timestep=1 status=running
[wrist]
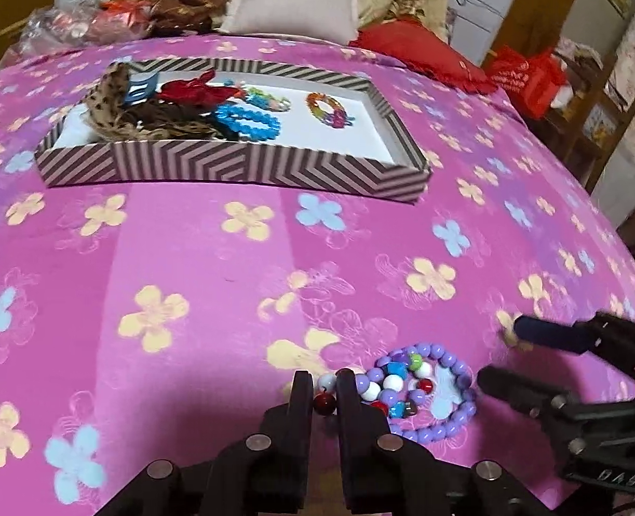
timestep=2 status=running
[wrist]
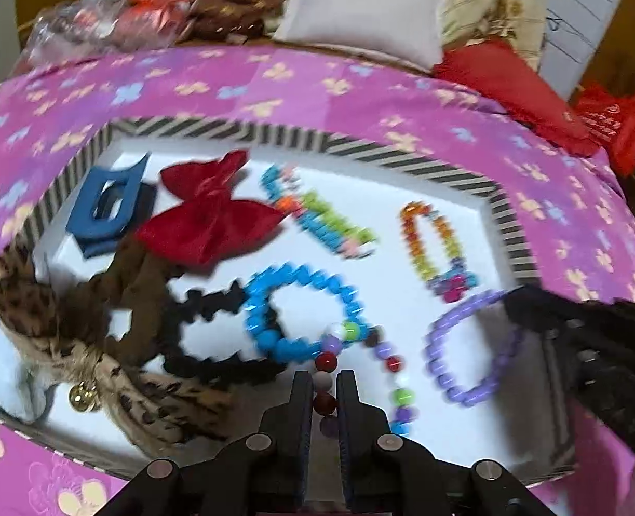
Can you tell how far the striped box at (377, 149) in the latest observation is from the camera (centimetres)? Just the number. 22.6
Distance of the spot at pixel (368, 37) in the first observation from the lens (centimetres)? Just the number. 76.1
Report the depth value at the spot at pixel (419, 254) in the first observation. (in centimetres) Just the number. 22.8
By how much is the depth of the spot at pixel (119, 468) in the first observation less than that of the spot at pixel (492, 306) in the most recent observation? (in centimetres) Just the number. 9.6
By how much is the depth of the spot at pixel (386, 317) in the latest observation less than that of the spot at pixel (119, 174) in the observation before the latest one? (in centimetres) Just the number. 2.8
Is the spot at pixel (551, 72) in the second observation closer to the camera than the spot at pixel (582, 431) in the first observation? no
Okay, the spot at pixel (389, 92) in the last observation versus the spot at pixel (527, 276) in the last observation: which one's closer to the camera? spot at pixel (527, 276) in the last observation
